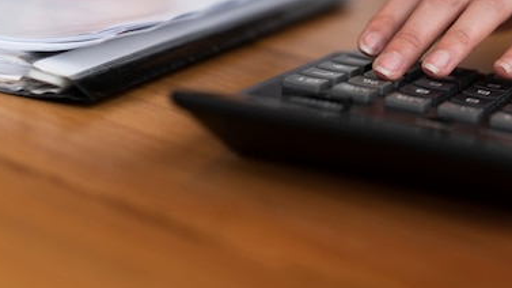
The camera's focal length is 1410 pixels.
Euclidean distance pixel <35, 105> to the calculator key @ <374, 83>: 5.8 inches.
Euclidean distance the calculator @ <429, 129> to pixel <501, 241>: 1.9 inches.
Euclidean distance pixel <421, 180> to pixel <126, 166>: 4.6 inches.
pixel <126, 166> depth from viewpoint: 21.8 inches.
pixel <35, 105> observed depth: 23.7 inches.
